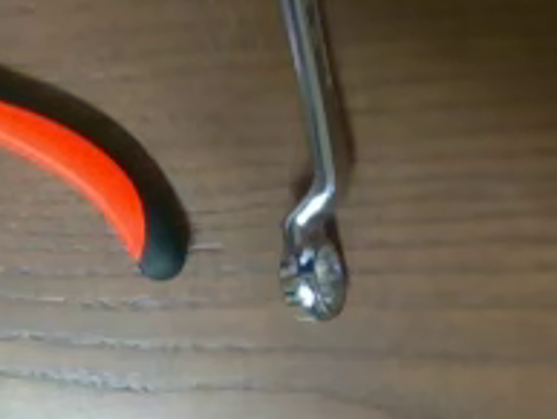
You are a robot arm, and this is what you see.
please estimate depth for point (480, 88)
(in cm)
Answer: 22.0 centimeters
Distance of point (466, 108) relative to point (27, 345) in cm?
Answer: 11.6 centimeters
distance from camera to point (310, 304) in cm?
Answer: 21.7 centimeters
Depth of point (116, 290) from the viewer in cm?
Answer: 22.0 centimeters
